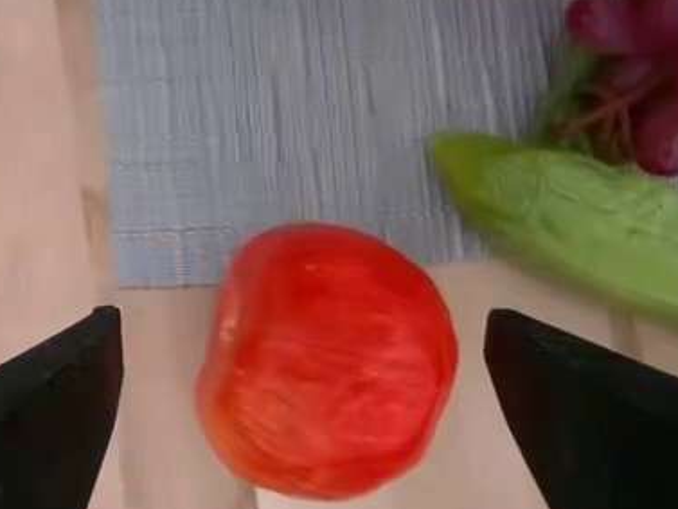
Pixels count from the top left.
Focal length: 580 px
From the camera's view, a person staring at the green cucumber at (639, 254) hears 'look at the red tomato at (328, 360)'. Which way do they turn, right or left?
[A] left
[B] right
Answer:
[A]
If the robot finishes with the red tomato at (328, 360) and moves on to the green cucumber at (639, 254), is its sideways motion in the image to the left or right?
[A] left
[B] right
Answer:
[B]
